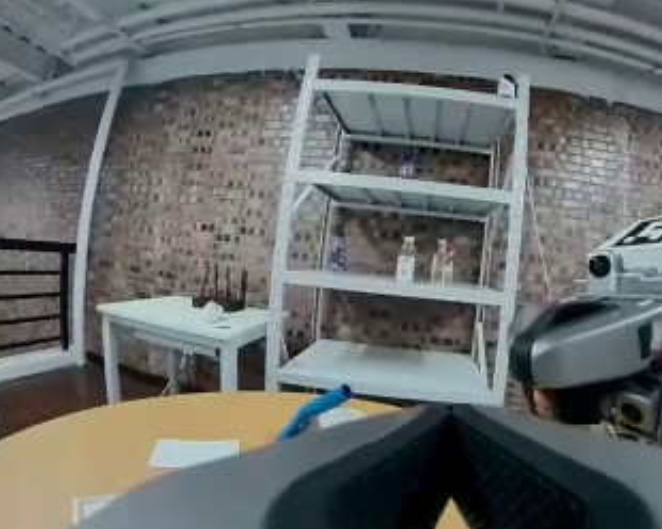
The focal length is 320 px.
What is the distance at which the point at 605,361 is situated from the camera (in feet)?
0.362

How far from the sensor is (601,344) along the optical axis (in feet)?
0.363

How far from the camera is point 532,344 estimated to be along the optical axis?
0.397ft

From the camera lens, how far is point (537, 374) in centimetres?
11.8

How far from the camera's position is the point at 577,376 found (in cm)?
11.2

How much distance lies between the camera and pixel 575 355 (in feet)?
0.368

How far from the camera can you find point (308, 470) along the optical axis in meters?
0.067

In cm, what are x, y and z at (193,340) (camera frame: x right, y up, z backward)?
(-57.8, -30.9, -136.4)

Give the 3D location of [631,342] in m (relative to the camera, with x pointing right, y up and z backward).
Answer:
(0.141, -0.042, -0.109)

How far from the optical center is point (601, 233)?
1.570 meters

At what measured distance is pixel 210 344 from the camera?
1337mm

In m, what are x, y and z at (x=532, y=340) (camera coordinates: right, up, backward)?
(0.088, -0.036, -0.123)

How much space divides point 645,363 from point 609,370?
27mm
